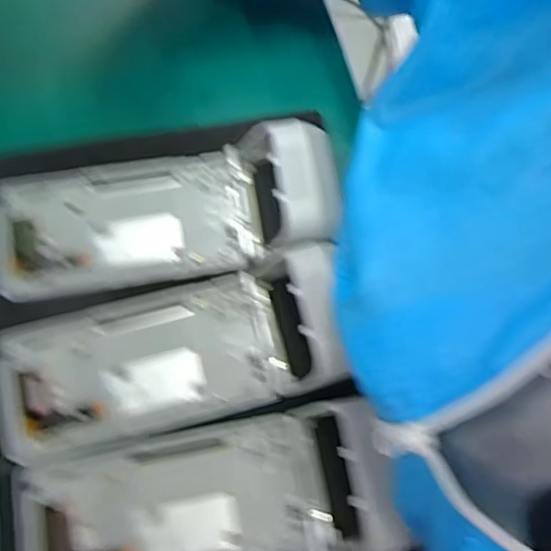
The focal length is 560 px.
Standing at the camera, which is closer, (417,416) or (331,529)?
(417,416)

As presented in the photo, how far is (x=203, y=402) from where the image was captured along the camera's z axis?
13.51 inches

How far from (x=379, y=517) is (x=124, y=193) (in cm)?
26.2

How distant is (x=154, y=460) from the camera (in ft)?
1.083

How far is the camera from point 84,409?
33.8cm

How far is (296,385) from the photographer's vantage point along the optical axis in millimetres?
331

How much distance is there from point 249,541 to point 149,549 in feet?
0.192

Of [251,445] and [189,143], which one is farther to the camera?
[189,143]

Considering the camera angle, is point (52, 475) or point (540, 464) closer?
point (540, 464)

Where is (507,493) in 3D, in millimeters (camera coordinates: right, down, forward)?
(87, 82, 207)

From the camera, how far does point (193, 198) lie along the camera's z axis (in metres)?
0.385

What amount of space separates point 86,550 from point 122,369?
105 millimetres

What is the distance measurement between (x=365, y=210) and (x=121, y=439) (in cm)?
19.8

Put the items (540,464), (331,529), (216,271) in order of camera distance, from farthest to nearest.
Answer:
1. (216,271)
2. (331,529)
3. (540,464)

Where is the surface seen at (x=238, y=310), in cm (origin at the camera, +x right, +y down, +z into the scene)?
(-2.4, 2.3, 36.0)

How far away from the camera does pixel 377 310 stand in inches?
9.40

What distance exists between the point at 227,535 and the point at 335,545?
0.062 metres

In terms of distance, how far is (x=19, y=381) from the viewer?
0.342 meters

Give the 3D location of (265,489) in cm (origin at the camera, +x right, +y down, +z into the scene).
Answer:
(-0.6, 12.8, 32.9)

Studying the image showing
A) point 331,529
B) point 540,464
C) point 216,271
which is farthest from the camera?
point 216,271

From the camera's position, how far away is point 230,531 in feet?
1.050

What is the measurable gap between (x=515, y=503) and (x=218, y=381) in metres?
0.192

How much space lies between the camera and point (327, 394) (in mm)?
318
